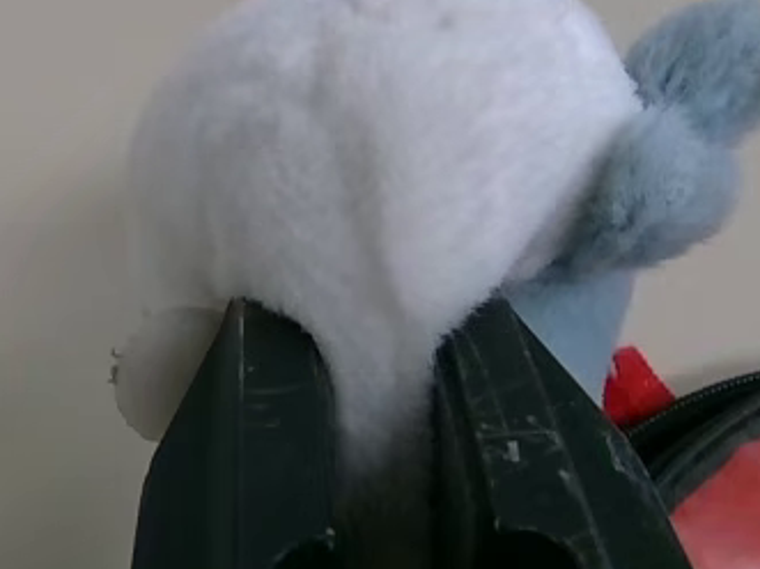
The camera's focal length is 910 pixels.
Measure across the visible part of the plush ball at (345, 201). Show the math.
True size ≈ 5.5 cm
Edges: (129, 167), (676, 254)
Size in pixels = sqrt((676 - 129)^2 + (254 - 167)^2) = 554 px
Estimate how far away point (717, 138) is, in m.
0.087
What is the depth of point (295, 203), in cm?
7.8
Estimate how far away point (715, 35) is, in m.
0.089
